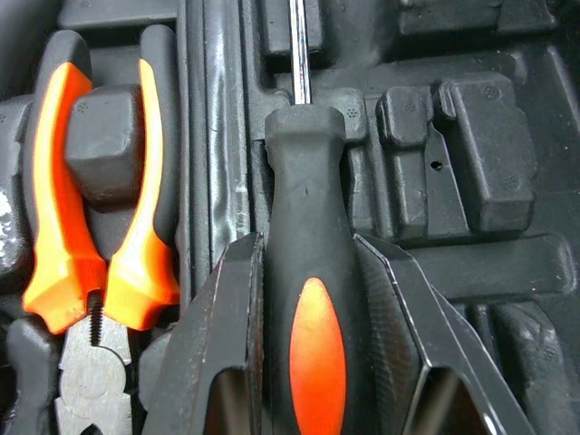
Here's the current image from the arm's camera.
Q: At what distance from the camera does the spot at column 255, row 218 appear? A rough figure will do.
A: About 0.11m.
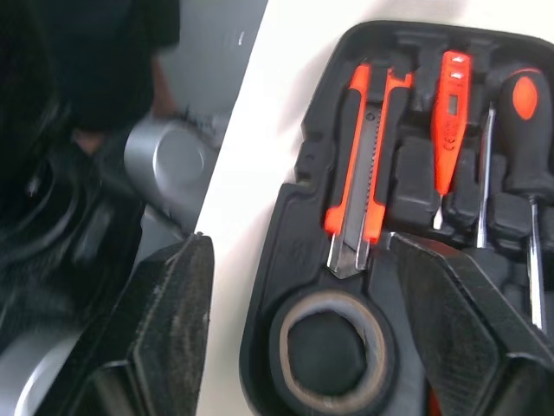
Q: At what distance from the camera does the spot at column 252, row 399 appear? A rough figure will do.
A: About 0.13m.
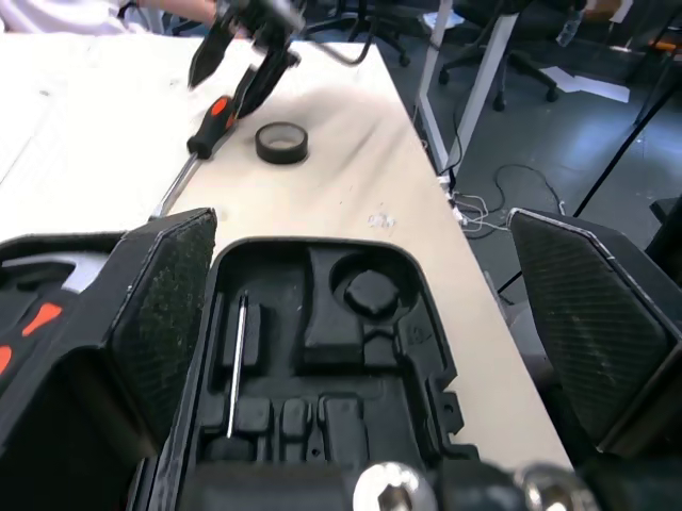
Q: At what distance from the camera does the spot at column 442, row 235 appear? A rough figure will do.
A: About 0.38m.
